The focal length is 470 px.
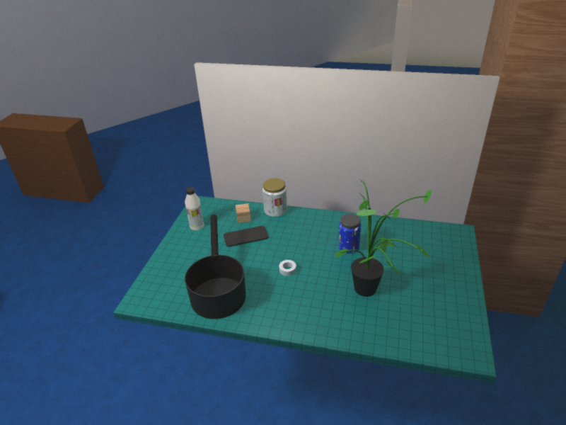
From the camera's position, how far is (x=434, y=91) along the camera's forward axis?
159.6 cm

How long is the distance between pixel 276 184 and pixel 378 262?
1.588 ft

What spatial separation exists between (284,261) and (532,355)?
151.3 cm

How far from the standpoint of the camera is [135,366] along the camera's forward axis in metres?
2.273

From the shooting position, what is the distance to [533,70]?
1.723 meters

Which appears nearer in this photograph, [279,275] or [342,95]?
[279,275]

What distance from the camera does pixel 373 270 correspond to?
1335 mm

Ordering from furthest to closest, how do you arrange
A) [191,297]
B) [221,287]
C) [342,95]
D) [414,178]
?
[414,178]
[342,95]
[221,287]
[191,297]

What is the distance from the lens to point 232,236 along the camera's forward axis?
1602 millimetres

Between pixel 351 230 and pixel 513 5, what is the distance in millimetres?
1033

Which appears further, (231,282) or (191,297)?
(231,282)

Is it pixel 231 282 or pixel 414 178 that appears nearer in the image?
pixel 231 282

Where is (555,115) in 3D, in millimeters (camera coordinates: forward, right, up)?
(1802, 1053, 374)

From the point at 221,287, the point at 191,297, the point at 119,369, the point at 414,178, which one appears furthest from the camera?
the point at 119,369

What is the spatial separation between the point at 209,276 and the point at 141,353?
44.78 inches

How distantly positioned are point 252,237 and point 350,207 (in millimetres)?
548

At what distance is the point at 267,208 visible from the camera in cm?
168.3

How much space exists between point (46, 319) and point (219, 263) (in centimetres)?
162.6

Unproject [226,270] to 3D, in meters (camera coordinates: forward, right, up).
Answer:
(1.429, -0.175, -0.177)

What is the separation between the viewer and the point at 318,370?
2.219 meters

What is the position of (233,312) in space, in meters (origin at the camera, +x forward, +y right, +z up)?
(1.333, -0.141, -0.285)

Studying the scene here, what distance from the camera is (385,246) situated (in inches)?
51.08

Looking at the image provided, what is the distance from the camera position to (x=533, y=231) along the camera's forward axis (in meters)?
2.126
